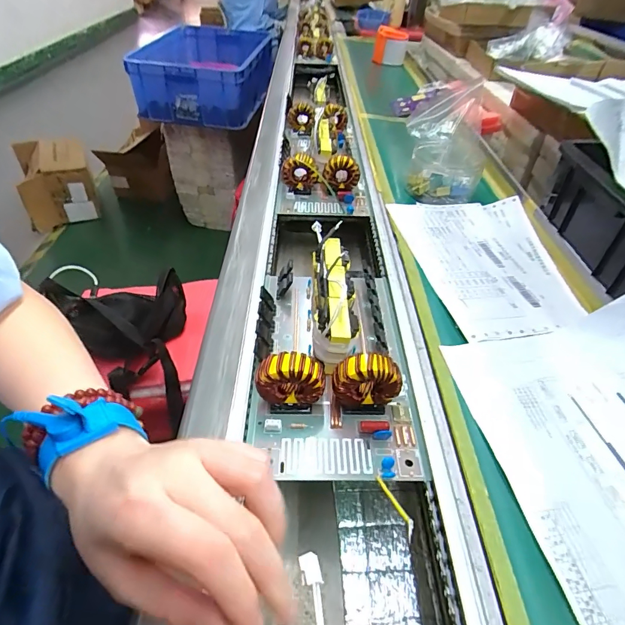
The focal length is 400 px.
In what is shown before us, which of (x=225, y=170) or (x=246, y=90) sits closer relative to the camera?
(x=246, y=90)

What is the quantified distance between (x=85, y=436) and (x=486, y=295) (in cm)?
36.7

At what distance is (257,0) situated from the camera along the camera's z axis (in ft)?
5.77

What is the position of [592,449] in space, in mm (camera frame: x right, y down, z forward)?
(205, 100, 289)

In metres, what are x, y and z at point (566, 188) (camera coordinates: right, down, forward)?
(0.276, -0.134, 0.430)

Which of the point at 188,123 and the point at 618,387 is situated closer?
the point at 618,387

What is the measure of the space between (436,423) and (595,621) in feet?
0.44

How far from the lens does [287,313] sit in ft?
1.32

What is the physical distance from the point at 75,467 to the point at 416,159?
20.63 inches

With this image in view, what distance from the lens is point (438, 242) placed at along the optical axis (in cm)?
47.4

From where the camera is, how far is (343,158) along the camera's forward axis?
0.55m

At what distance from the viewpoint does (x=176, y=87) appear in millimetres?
1368

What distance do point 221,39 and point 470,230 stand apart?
182.3 centimetres

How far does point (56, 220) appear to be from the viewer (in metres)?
1.86

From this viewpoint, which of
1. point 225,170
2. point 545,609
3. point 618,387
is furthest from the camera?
point 225,170

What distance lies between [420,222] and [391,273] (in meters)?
0.10

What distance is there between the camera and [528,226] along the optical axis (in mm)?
494

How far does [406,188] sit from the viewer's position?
1.902ft

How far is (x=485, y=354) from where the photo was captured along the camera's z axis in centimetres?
34.5

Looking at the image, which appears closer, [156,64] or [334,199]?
[334,199]

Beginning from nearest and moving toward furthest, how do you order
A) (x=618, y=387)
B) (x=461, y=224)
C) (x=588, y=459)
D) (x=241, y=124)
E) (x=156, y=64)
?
1. (x=588, y=459)
2. (x=618, y=387)
3. (x=461, y=224)
4. (x=156, y=64)
5. (x=241, y=124)

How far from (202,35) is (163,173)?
63.9 cm

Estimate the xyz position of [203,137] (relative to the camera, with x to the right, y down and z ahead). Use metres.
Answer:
(-0.425, -0.682, 1.538)
